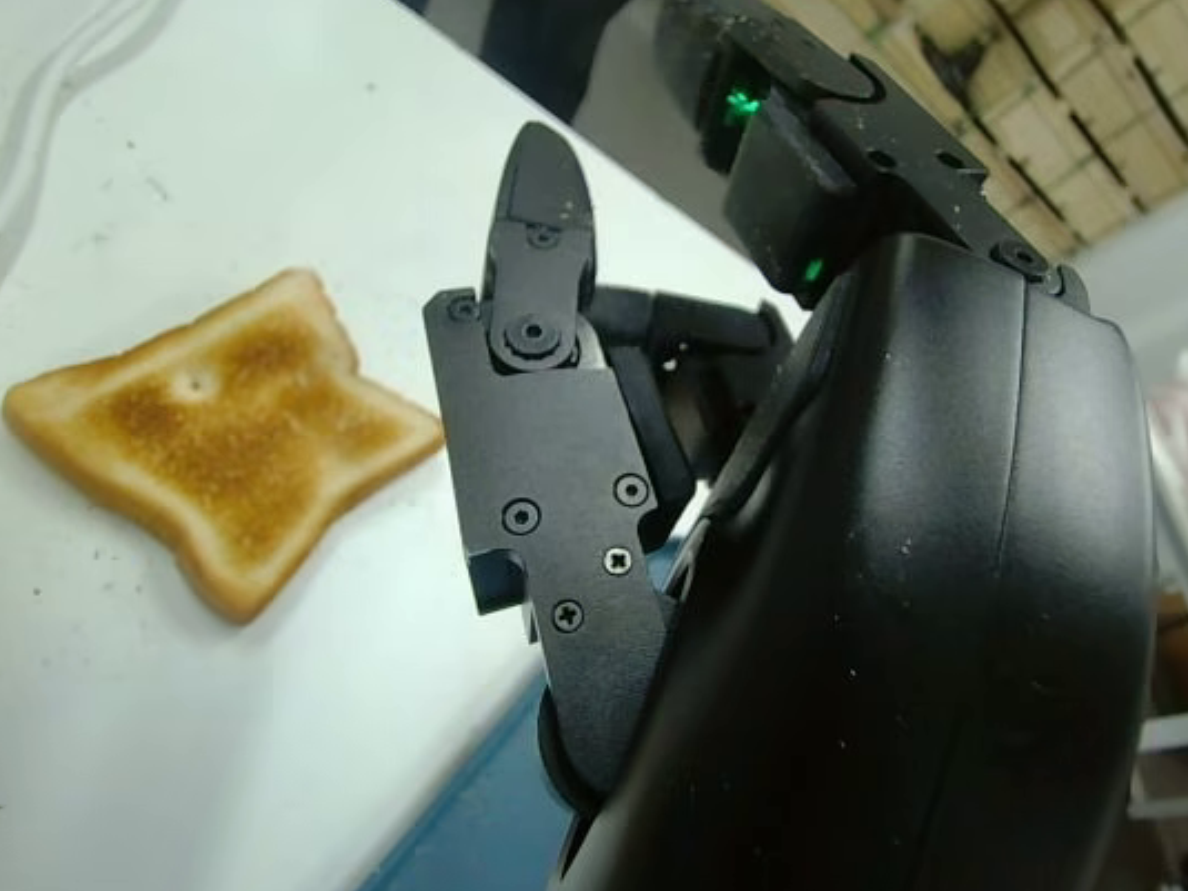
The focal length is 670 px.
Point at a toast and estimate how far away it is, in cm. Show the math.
Location: (223, 436)
Edge pixels: (121, 514), (339, 316)
Span in pixels = √((339 − 121)² + (514 − 316)²) = 294 px
Physical span ≈ 9.9 cm
Depth = focal length × physical span / span in pixels = 670 × 9.9 / 294 = 22.6 cm
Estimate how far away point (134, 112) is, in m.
0.261
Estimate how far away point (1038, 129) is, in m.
2.697
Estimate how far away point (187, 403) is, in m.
0.210
